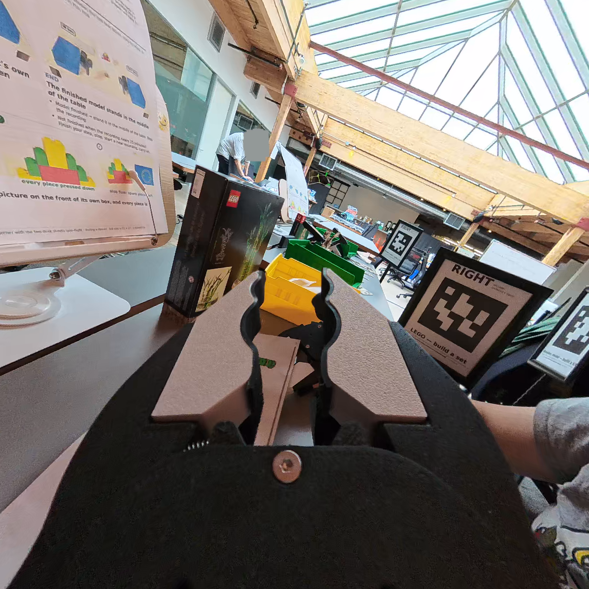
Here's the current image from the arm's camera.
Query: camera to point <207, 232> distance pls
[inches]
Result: It's 14.6in away.
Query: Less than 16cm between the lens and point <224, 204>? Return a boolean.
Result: false
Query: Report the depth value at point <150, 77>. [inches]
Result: Approximately 13.1in.
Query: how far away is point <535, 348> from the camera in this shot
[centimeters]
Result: The camera is 116.4cm from point <535, 348>.
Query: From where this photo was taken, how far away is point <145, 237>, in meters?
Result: The depth is 0.346m.
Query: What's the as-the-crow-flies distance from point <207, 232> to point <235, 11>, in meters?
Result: About 7.025m.
